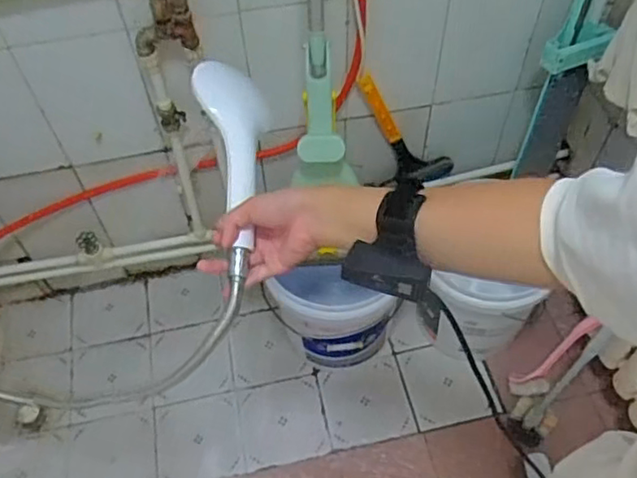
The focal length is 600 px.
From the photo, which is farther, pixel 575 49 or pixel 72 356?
pixel 72 356

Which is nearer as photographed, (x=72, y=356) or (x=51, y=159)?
(x=51, y=159)

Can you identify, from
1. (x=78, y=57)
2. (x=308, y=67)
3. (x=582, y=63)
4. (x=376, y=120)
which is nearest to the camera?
(x=308, y=67)

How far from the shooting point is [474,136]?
4.573ft

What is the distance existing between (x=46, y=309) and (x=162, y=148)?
586mm

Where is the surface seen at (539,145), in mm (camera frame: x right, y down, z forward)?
(514, -219, 1404)

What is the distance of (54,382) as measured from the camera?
141.1 cm

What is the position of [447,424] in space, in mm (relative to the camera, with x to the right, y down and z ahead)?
(287, 414, 1344)

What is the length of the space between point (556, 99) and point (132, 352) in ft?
3.679

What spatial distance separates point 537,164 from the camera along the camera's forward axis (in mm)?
1501

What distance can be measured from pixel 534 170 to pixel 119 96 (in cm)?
100.0

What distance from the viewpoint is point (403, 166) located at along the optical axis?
1.400 meters

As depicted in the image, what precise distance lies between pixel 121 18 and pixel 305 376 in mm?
863

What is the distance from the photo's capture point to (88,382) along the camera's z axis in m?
1.424

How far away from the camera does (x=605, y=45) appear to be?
1129mm

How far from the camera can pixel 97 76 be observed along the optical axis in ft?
3.457

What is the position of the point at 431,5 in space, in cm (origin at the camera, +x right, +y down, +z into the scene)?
(20.6, -42.8, 110.5)

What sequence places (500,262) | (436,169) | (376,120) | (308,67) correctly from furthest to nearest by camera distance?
1. (436,169)
2. (376,120)
3. (308,67)
4. (500,262)

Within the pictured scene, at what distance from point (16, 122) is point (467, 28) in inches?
34.40

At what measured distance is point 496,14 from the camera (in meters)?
1.169

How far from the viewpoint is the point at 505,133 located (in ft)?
4.619

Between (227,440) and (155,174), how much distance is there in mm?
609

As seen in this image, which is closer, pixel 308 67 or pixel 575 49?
pixel 308 67
